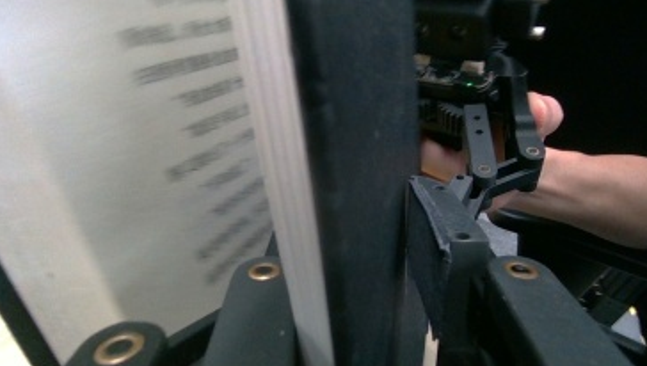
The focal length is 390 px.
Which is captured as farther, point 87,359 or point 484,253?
point 484,253

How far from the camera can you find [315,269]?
5.7 centimetres

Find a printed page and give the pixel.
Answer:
(135, 150)

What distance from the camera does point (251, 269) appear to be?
0.074 m

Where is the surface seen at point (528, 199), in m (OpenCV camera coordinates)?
(0.190, 0.016, 0.349)

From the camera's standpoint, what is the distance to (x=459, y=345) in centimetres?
7.4

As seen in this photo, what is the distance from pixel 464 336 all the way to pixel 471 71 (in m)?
0.160

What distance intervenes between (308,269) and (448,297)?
0.108 ft

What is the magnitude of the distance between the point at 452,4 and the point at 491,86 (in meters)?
0.046

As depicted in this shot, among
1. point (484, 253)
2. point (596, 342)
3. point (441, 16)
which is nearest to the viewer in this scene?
point (596, 342)

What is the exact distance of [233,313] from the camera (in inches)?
2.42

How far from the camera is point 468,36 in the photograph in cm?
18.5

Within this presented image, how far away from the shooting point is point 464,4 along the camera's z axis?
179 millimetres

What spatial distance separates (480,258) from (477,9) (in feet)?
0.475

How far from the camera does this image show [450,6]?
18.1 cm

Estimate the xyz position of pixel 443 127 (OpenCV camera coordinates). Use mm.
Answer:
(64, -30, 203)

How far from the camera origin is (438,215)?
0.087 metres

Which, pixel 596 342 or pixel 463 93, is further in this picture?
pixel 463 93
